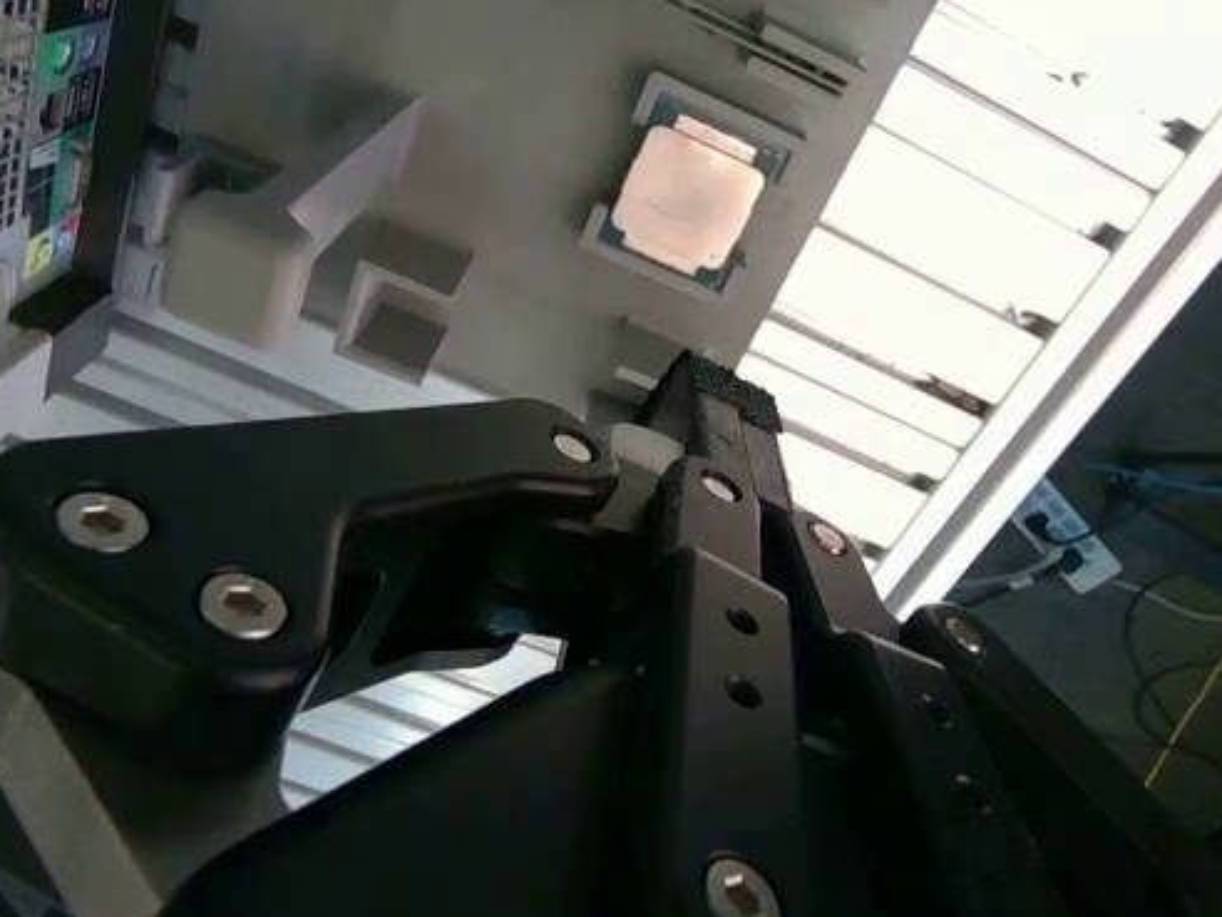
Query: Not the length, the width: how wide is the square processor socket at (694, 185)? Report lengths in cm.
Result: 4.3
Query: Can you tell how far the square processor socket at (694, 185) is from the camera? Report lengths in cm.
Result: 32.8
